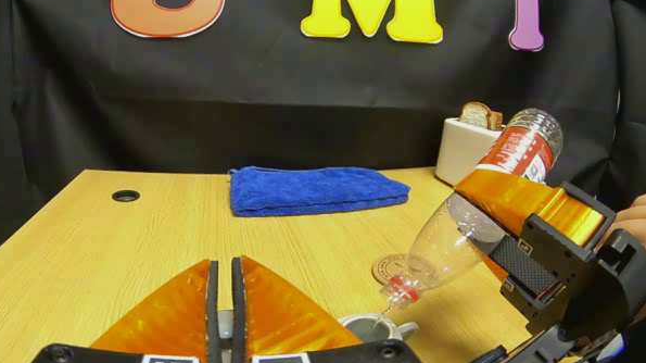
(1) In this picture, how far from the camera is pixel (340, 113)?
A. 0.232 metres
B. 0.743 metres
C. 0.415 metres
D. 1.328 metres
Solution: B.
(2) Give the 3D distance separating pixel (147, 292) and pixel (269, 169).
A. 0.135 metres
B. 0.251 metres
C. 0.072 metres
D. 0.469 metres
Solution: D.
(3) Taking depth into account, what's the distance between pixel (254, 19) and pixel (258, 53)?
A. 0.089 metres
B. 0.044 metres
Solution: A.
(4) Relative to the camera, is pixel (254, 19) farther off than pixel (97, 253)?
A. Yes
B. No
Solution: A.
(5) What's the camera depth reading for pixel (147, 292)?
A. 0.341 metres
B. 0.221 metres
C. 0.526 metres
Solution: A.
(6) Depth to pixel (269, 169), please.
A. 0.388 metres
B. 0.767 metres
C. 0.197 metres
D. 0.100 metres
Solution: B.
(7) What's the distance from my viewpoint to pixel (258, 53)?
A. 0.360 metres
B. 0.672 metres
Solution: B.
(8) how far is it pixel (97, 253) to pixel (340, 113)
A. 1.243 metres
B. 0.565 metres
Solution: B.
